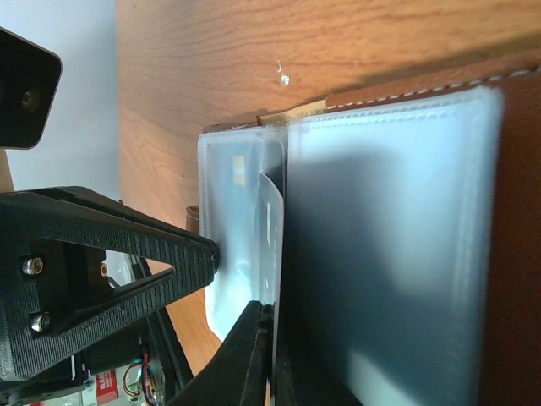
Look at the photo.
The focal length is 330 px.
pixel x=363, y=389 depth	3.1 in
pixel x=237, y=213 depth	5.0 in
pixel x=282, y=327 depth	2.8 in
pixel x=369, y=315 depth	2.9 in
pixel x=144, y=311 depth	5.1 in
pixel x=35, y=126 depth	5.6 in
